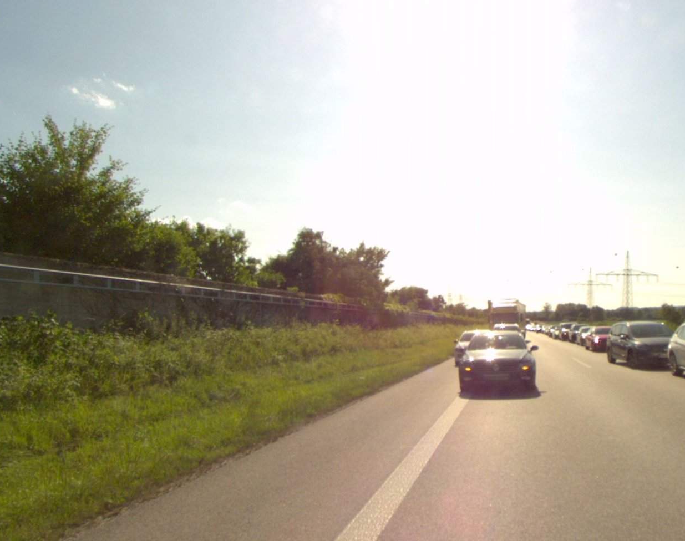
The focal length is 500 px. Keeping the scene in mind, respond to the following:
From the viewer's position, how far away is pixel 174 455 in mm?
7107

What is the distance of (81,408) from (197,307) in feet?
20.0

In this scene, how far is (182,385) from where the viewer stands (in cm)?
1153

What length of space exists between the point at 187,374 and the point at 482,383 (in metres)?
6.64

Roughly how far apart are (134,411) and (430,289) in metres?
51.9

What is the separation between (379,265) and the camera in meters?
35.5

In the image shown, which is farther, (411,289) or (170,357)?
(411,289)

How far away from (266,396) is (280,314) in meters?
7.69

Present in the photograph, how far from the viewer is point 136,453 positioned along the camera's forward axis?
757cm

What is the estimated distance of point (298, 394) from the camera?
13.1 metres

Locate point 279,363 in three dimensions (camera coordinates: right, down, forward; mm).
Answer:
(-1816, 2919, 16000)

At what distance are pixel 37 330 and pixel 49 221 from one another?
3096 mm

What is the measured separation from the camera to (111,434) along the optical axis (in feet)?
28.1

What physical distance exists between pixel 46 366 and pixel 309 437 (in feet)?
14.9

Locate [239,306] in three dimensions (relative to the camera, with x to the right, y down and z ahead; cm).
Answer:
(-314, 124, 1718)

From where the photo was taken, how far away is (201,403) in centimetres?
1080

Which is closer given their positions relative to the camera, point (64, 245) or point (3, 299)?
point (3, 299)

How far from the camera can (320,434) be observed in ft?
27.1

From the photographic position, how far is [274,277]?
2301cm

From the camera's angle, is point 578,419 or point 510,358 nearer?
point 578,419

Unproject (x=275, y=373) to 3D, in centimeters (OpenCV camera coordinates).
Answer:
(-181, 306, 1505)

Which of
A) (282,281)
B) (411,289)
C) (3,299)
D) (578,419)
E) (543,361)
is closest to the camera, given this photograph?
(578,419)

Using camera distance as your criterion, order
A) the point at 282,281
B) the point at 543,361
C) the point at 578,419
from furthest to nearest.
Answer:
1. the point at 282,281
2. the point at 543,361
3. the point at 578,419
